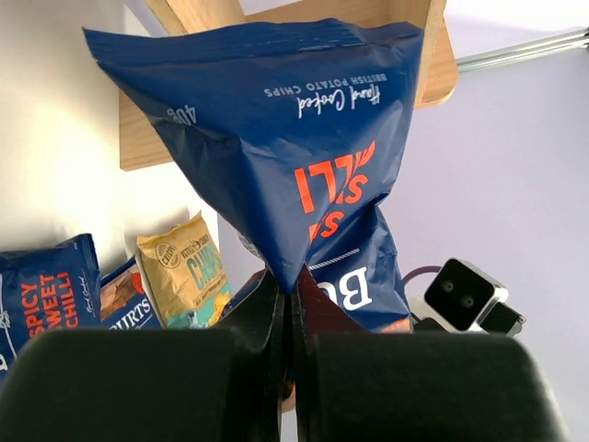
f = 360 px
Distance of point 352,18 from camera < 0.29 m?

No

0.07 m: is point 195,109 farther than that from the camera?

Yes

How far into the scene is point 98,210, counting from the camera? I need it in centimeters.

46.0 cm

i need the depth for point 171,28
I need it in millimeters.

284 mm

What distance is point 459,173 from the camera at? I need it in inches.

32.4 in

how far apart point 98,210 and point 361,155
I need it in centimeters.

44.0 cm

